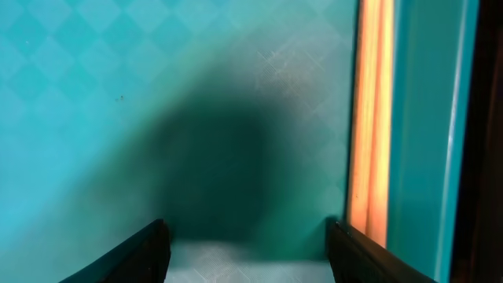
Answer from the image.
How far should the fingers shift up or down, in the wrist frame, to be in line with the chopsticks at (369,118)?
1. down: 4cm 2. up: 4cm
2
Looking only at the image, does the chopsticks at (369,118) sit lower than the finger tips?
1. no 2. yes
1
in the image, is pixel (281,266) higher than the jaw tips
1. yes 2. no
2
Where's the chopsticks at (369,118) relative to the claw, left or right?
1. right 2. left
1
